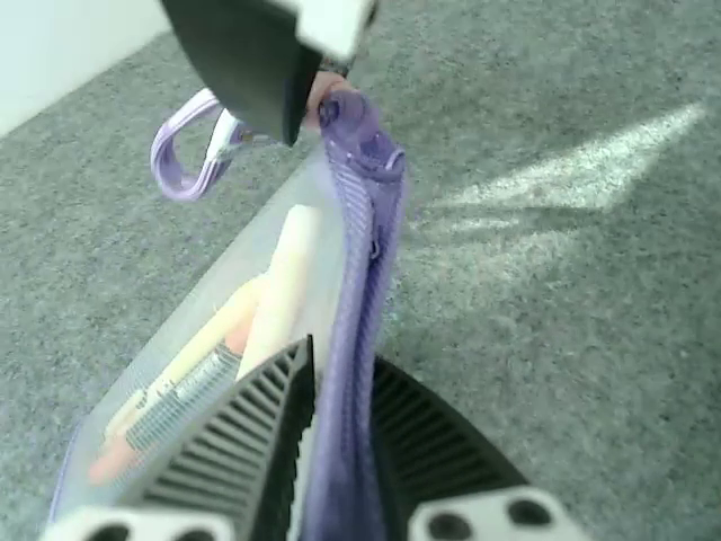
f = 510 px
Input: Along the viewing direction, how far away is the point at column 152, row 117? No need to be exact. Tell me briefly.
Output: 39 centimeters or so.
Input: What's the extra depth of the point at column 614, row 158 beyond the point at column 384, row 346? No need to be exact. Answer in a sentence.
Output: The gap is 4 centimeters.
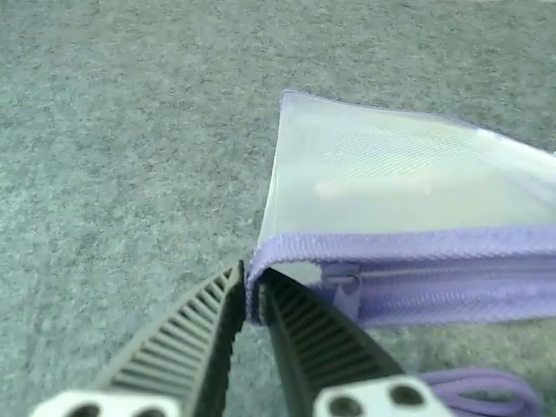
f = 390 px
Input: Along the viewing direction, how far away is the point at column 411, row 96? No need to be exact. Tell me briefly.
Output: 32 centimeters or so.
